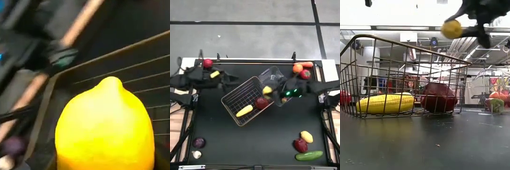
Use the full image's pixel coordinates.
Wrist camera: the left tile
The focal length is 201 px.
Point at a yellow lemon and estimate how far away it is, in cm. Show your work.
Pixel: (106, 148)
Edges: (56, 153), (154, 145)
Apparent size = sqrt((154 - 56)^2 + (153 - 145)^2) = 98 px
True size ≈ 4.1 cm
Depth = focal length * true size / apparent size = 201 * 4.1 / 98 = 8.4 cm
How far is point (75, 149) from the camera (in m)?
0.08
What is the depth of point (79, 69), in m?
0.35
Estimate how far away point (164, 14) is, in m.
0.44
